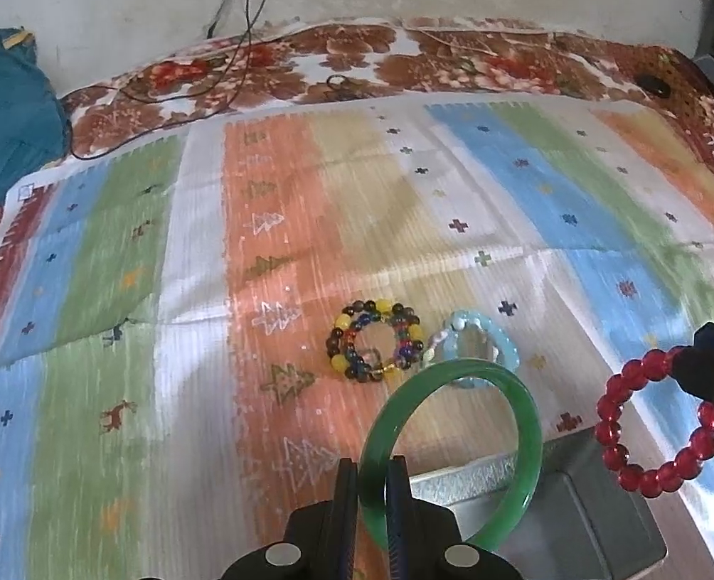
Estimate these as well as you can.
From the camera, how far is point column 83, row 541?
A. 0.217 metres B. 0.440 metres
Answer:
A
From the camera, how far is point column 200, row 293?
A. 0.657 metres B. 0.377 metres
Answer:
B
From the camera, how far is point column 140, row 236?
A. 0.444 metres B. 2.913 metres C. 1.556 metres D. 0.831 metres
Answer:
A
